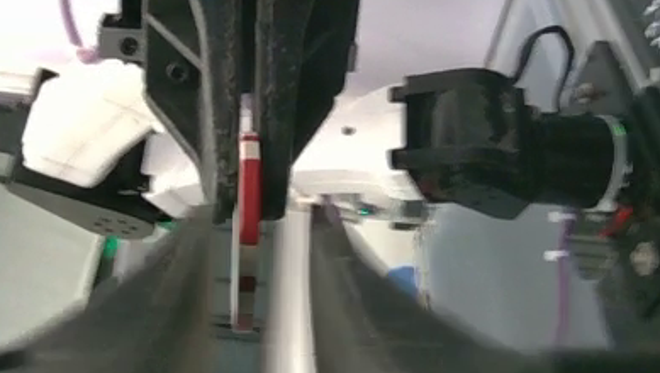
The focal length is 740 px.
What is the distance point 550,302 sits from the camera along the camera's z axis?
605 millimetres

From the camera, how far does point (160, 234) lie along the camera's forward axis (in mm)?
549

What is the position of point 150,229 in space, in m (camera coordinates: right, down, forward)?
(-0.137, 0.032, 0.556)

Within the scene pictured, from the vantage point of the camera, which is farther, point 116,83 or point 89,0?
point 89,0

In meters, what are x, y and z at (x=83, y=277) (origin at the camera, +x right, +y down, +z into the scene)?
(-1.032, 0.378, 3.043)

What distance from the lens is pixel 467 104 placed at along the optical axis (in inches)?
18.23

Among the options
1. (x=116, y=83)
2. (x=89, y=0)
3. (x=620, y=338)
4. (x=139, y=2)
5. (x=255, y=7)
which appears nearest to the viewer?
(x=255, y=7)

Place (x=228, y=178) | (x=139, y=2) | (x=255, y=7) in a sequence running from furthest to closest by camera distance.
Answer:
(x=139, y=2), (x=255, y=7), (x=228, y=178)

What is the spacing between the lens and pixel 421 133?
469mm

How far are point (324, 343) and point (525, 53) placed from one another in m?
0.628

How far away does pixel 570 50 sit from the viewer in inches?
22.98

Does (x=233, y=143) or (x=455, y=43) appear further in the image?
(x=455, y=43)

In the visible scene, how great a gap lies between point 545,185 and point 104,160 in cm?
28.7

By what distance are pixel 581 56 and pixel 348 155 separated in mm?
228

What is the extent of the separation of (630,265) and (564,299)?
0.106 m

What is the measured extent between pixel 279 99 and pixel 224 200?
0.025 m

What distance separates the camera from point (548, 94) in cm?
63.6

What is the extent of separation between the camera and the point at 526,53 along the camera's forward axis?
2.199 ft

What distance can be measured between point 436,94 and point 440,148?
3.9 centimetres

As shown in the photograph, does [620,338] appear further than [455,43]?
No

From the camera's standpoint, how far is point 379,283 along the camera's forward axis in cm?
10.0

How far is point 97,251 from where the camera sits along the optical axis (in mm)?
3107

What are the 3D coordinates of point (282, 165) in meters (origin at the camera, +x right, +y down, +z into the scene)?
(-0.010, -0.005, 0.154)
